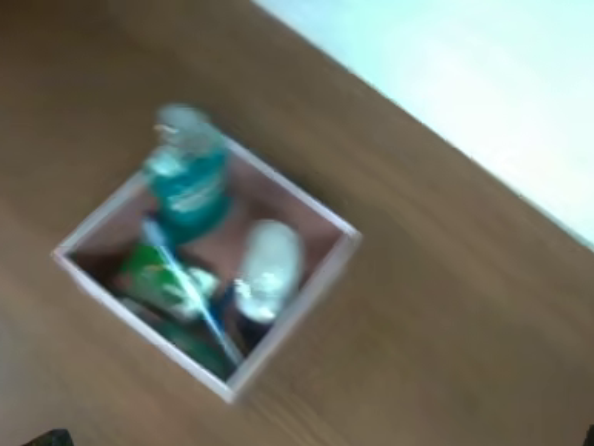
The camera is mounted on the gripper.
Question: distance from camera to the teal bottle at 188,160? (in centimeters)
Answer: approx. 44.7cm

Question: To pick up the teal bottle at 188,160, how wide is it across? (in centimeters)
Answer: approx. 7.2cm

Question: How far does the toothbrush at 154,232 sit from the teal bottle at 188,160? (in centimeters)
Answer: approx. 9.3cm

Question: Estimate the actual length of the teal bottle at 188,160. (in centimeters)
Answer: approx. 13.2cm

